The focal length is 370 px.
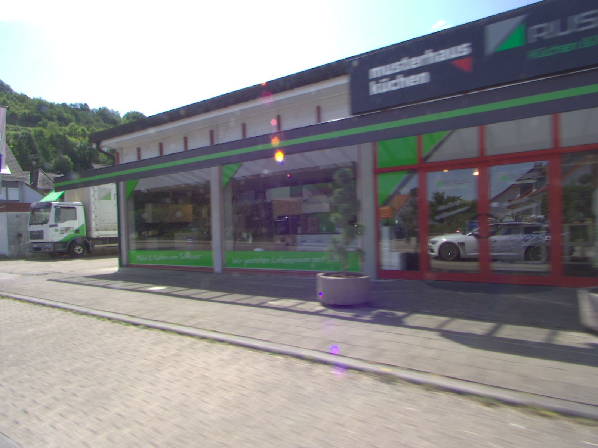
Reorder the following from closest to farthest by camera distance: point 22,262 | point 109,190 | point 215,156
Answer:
point 215,156, point 22,262, point 109,190

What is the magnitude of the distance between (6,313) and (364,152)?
282 inches

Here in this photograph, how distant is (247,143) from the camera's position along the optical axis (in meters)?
6.99

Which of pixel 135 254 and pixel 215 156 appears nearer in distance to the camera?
pixel 215 156

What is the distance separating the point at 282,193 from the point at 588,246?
8437 mm

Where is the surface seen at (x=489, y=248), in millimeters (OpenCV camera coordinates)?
(3488, 438, 6695)

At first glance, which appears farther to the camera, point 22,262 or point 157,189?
point 22,262

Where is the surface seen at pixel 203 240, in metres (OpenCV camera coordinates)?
(-3.04, 0.53, 11.73)

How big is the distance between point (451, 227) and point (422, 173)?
6618 millimetres

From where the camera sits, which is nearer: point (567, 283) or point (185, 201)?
point (567, 283)

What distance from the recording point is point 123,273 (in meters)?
10.4

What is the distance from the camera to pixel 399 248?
9.27m

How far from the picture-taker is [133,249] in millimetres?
12749

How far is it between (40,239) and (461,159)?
17742 mm

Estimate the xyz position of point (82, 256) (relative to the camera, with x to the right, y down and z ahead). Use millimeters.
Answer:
(-10198, 1489, 17334)

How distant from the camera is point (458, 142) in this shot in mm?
6950

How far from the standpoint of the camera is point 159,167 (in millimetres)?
8440

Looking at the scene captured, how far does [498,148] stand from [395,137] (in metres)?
2.41

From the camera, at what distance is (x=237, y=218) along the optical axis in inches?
555

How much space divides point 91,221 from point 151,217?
6.59 meters

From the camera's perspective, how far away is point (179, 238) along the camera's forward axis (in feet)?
38.7

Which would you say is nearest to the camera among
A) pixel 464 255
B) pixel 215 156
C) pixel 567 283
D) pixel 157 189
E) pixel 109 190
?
pixel 567 283

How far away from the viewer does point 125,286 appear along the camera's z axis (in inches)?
316
